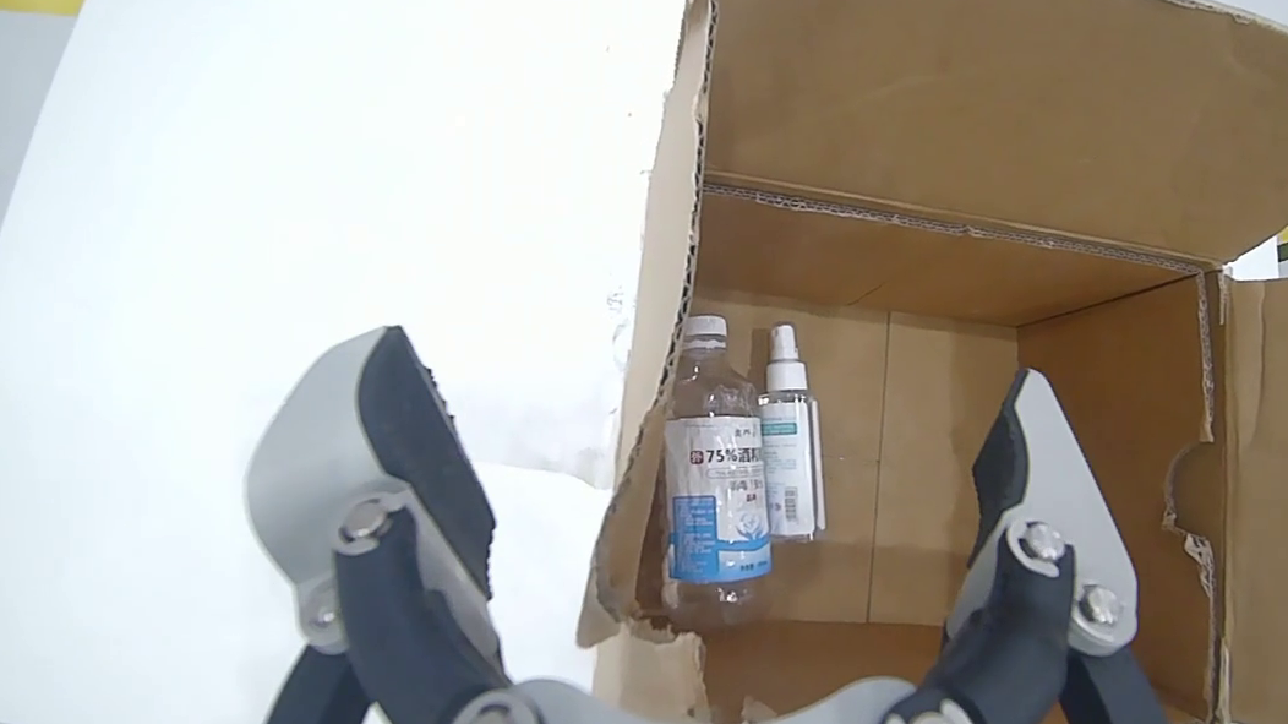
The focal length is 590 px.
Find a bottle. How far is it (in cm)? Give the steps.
Location: (715, 483)
Edges: (717, 627), (719, 316)
Size in pixels = √((719 - 717)² + (627 - 316)²) = 311 px
Real size ≈ 18.4 cm
Distance = focal length × real size / size in pixels = 590 × 18.4 / 311 = 34.9 cm
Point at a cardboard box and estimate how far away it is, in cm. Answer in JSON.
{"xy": [954, 151], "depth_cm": 23.9}
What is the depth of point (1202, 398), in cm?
29.9
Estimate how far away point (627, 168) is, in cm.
42.2
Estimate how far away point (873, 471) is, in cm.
41.8
